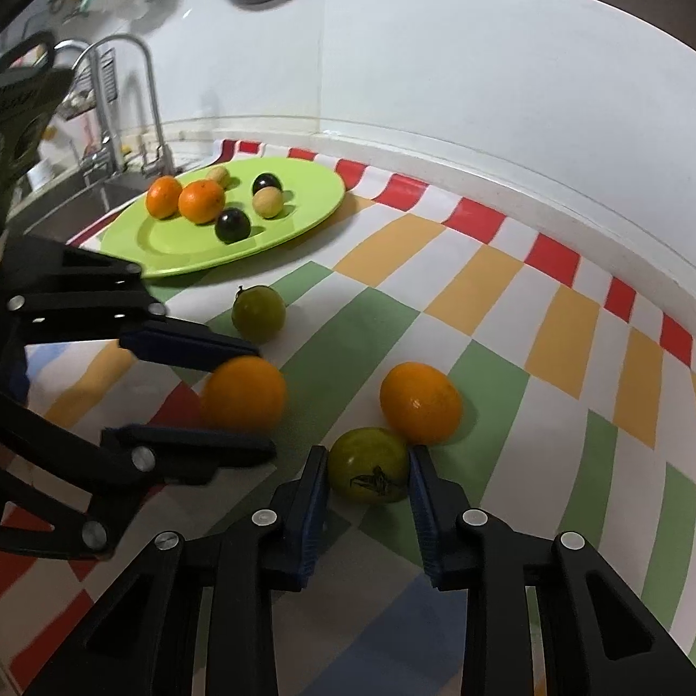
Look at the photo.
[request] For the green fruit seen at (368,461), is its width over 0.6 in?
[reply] Yes.
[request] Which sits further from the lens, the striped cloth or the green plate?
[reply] The green plate.
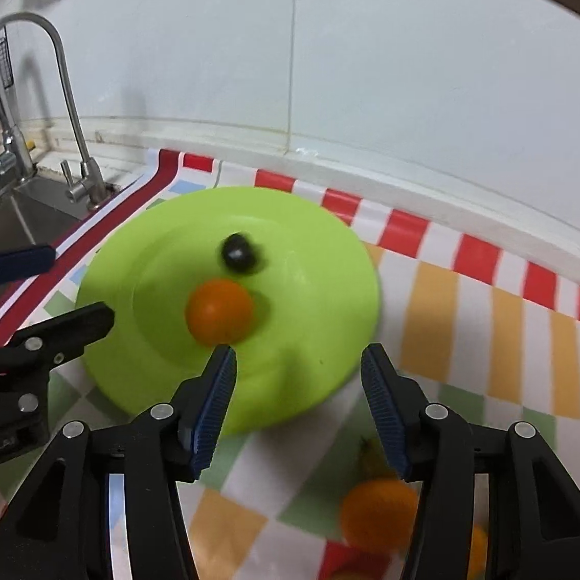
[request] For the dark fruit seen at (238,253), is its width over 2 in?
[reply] No.
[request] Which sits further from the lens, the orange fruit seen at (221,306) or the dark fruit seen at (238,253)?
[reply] The dark fruit.
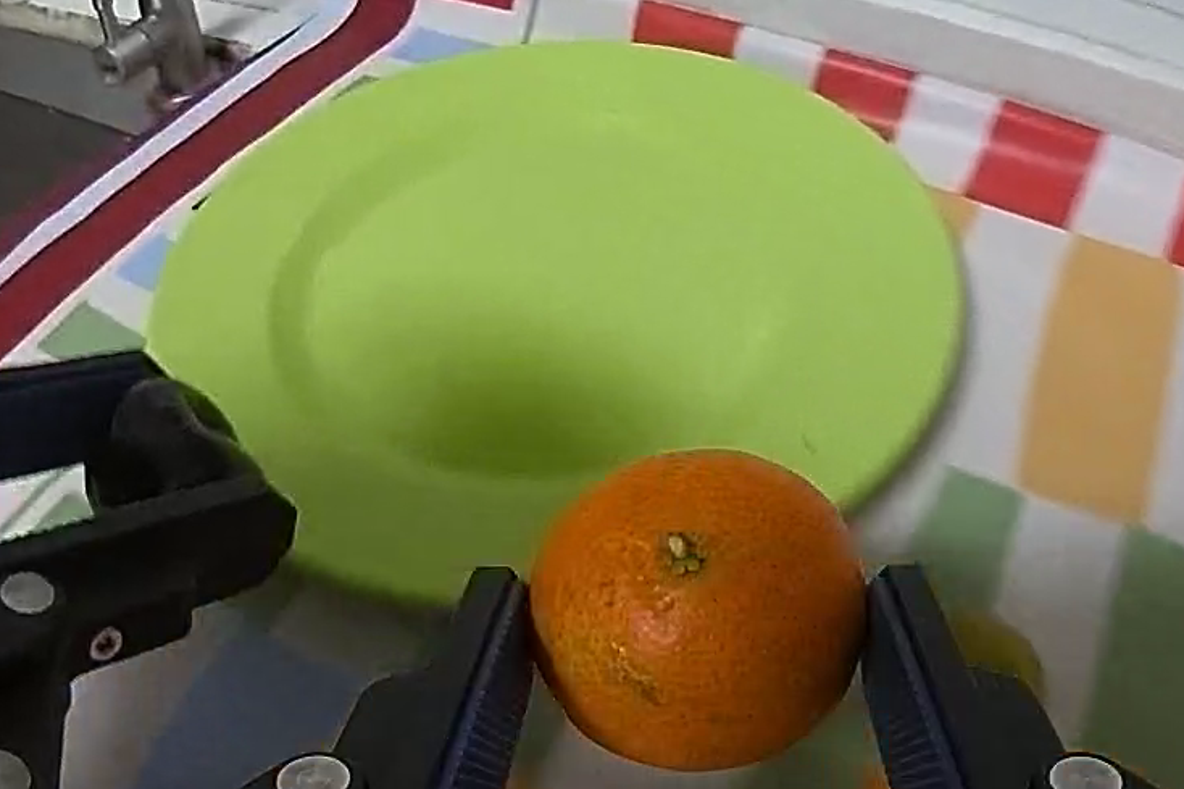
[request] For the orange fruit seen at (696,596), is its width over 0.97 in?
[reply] Yes.
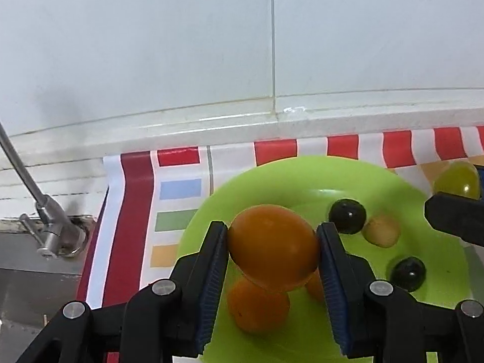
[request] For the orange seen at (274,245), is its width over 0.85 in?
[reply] Yes.
